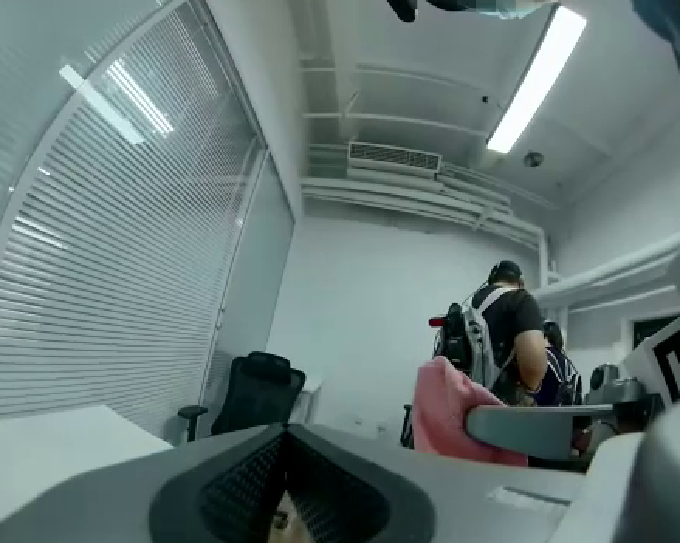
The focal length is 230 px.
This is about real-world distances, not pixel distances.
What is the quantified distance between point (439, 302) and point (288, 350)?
73.44 inches

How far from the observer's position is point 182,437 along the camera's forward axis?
89.1 cm

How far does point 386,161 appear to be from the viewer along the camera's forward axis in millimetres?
2532

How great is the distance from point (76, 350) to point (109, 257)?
315 mm

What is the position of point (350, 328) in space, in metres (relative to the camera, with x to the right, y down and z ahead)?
(0.134, 0.638, 2.600)

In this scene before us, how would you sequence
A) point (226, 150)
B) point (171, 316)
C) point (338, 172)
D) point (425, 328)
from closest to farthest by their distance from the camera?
1. point (171, 316)
2. point (226, 150)
3. point (425, 328)
4. point (338, 172)

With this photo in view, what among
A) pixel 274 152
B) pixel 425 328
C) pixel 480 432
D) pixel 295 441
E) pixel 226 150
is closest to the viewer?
pixel 295 441

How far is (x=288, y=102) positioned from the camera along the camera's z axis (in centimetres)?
198.7

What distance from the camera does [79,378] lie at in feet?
1.248

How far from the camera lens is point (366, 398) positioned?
2.351 meters

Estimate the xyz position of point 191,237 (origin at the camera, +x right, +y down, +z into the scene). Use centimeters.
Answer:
(-68.7, -18.5, 96.5)

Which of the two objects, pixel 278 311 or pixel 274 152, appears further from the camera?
pixel 278 311

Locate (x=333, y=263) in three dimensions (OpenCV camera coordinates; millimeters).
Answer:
(-72, -96, 2853)

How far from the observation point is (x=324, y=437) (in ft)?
0.277

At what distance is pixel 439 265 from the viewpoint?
297.4 centimetres

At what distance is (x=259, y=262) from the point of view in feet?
6.254

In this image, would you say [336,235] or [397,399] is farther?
[336,235]

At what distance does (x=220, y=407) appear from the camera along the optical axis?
1354 millimetres

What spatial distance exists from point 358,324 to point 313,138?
2405 millimetres

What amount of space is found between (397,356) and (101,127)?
9.399 feet

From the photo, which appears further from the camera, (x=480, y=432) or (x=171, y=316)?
(x=171, y=316)

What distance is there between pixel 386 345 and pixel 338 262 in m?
1.125

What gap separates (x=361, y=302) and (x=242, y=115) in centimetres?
213.7
